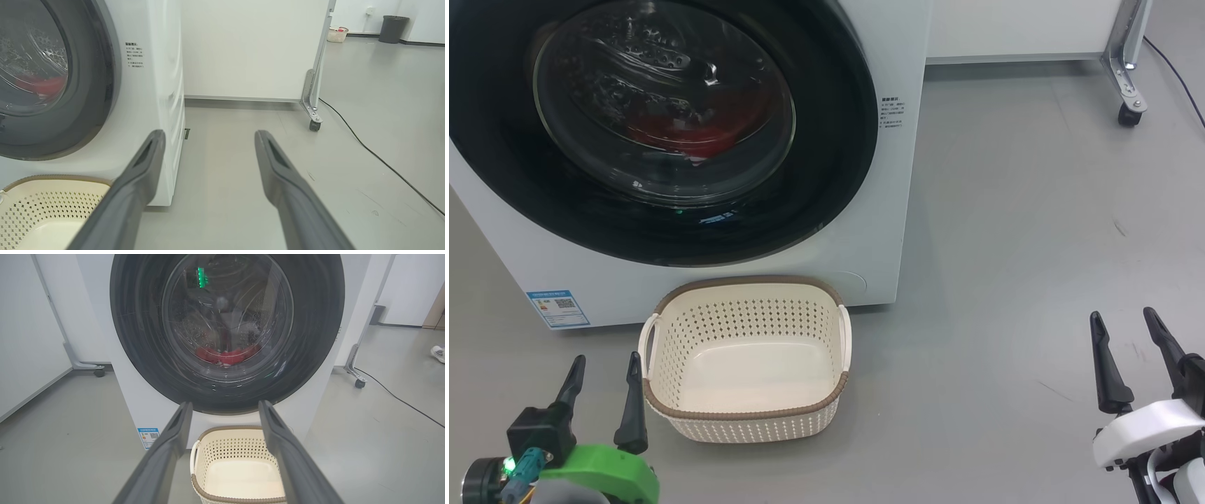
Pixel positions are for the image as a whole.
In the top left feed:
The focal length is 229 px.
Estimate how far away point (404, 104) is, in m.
1.25
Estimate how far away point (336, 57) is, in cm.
202.2
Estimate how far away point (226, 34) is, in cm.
93.0
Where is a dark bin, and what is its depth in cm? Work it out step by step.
Position in the image: (395, 28)
Endpoints: (391, 42), (396, 16)
Size in the image = √((396 − 391)² + (42 − 16)²) = 26 px
Actual size ≈ 26.5 cm
Depth = focal length × actual size ÷ size in the image = 229 × 26.5 ÷ 26 = 233.4 cm
